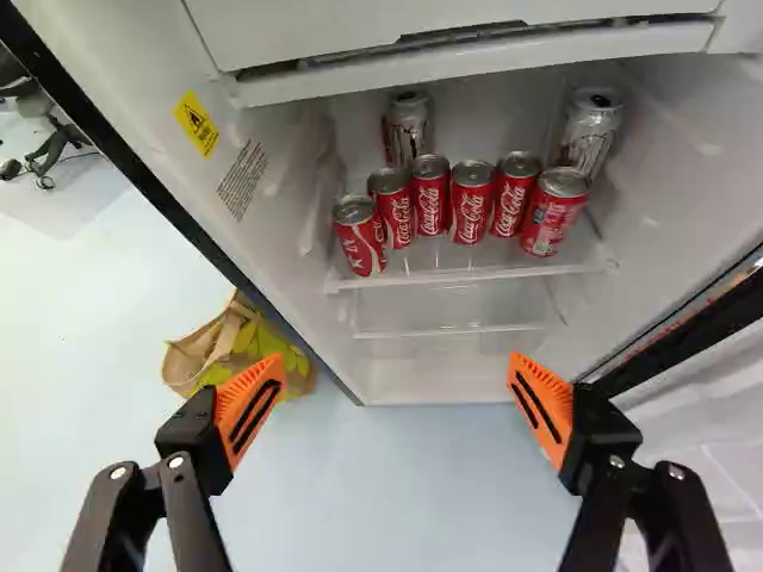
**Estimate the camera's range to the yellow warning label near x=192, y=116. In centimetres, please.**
I'd estimate 18.5 centimetres.

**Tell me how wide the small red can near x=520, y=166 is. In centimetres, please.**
3.8 centimetres or so.

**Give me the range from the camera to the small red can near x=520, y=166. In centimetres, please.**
Maybe 34.6 centimetres.

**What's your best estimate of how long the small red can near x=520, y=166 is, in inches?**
4.3 inches end to end.

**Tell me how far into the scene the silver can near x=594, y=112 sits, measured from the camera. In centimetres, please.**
The camera is 30.3 centimetres from the silver can near x=594, y=112.

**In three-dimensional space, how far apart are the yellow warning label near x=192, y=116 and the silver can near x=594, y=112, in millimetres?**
Around 379 millimetres, point to point.

